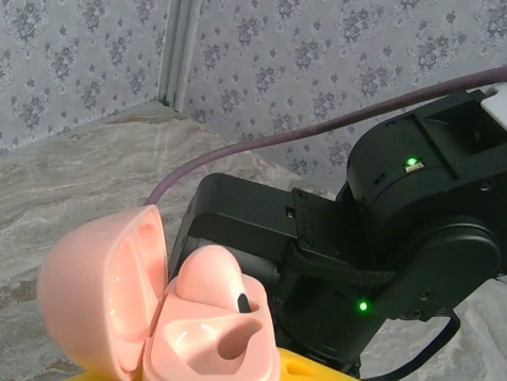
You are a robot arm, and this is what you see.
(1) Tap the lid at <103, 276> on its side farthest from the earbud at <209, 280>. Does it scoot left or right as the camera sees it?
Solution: Right
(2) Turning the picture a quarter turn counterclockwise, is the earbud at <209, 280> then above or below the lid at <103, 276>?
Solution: Above
